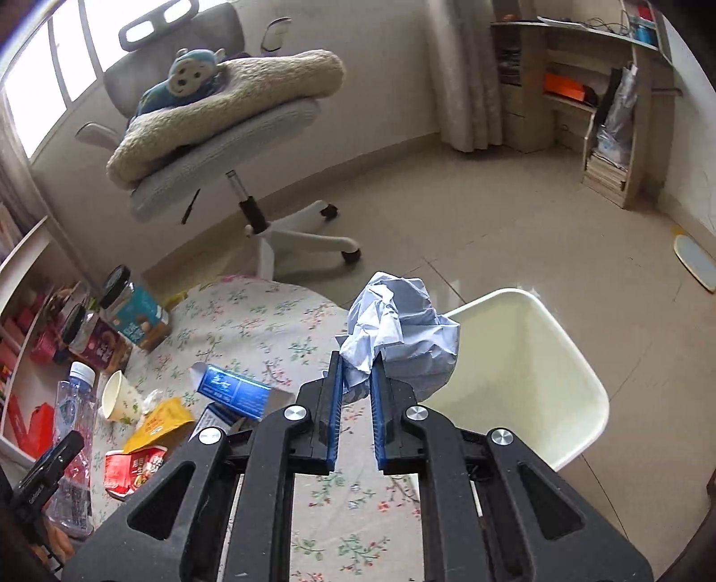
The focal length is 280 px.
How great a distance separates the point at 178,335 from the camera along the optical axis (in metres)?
0.422

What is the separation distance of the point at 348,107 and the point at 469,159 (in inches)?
24.38

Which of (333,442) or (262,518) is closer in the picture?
(262,518)

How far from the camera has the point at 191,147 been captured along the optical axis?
0.408 m

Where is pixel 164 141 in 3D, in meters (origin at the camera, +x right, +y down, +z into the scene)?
(-0.361, -0.282, 0.360)

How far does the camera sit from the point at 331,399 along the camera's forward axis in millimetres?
86

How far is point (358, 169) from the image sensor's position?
126.9 cm

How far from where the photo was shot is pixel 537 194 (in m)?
0.850

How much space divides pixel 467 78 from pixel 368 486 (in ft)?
4.438

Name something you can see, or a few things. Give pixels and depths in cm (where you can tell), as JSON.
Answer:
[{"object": "white bin", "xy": [537, 358], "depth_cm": 31.3}, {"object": "crumpled paper wad", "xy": [398, 331]}]

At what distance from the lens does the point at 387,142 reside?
1243 millimetres

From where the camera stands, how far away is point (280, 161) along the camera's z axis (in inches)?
44.64

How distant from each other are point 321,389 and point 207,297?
47.9 cm

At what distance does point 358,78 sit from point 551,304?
1188 mm

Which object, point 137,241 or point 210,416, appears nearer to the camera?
point 210,416

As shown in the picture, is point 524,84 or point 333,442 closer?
point 333,442

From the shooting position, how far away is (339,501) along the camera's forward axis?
21.0cm

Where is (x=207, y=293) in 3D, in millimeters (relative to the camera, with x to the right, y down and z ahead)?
(-297, 0, 488)
